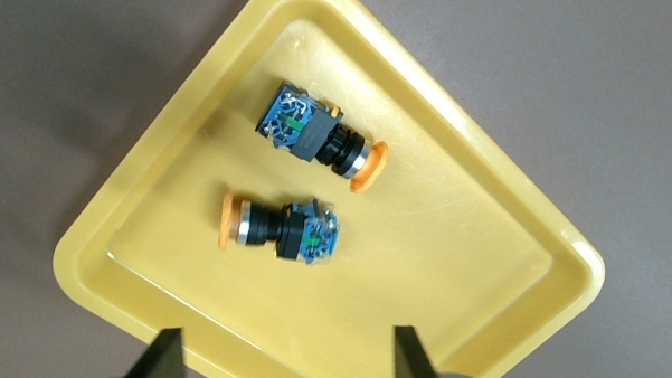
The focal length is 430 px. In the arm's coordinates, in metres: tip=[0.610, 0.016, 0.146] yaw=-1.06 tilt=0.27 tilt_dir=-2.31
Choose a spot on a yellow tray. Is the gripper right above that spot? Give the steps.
Yellow tray: at (454, 248)
Going straight down, the gripper lands at: (279, 191)
Gap right in the picture: about 0.133 m
Gap up in the picture: about -0.055 m
Picture right, in the arm's axes = (cos(yaw), sin(yaw)) = (cos(-1.06), sin(-1.06)) = (0.489, -0.872)
Picture up, in the arm's axes = (-sin(yaw), cos(yaw)) = (0.872, 0.489)
Move = gap right * picture right + gap up * picture up = 0.133 * (0.489, -0.872) + (-0.055) * (0.872, 0.489) = (0.017, -0.143) m
Target = tip + move = (0.610, 0.016) + (0.017, -0.143) = (0.627, -0.127) m
Distance to move = sqrt(0.017^2 + (-0.143)^2) = 0.144 m
Lined up (within 0.02 m)? 0.144 >= 0.02, so no
